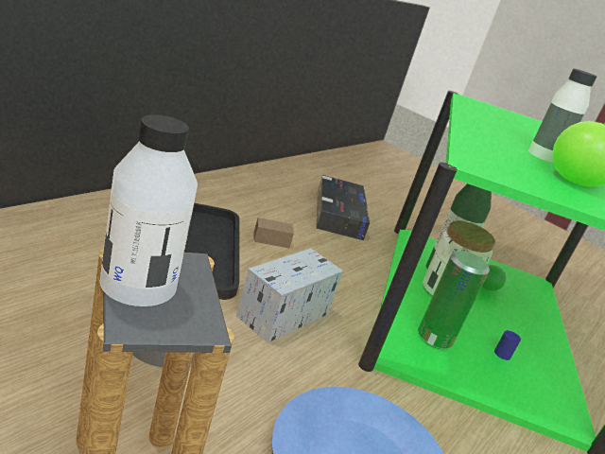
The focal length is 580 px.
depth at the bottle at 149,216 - 0.369 meters
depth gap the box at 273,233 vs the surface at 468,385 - 0.196 meters
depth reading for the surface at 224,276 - 0.834 meters
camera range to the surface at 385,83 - 1.522 meters
